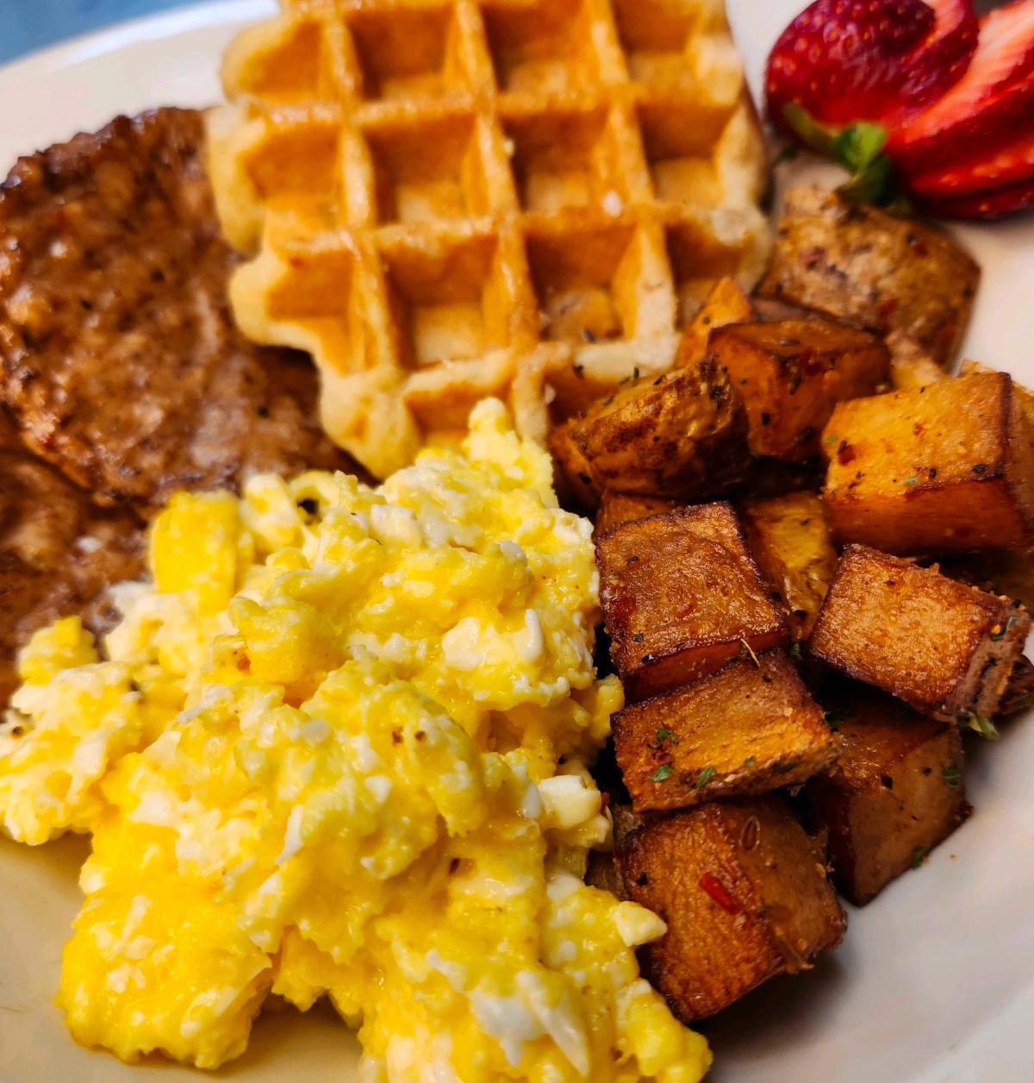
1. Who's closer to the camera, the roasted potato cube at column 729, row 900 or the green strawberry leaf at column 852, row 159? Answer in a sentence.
Of the roasted potato cube at column 729, row 900 and the green strawberry leaf at column 852, row 159, the lower depth value goes to the roasted potato cube.
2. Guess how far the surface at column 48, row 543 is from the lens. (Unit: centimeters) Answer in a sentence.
In camera coordinates, the surface at column 48, row 543 has a depth of 14.8 cm.
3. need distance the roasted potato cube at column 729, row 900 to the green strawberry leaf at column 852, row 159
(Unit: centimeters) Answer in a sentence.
The estimated distance from the green strawberry leaf at column 852, row 159 to the roasted potato cube at column 729, row 900 is 9.4 cm.
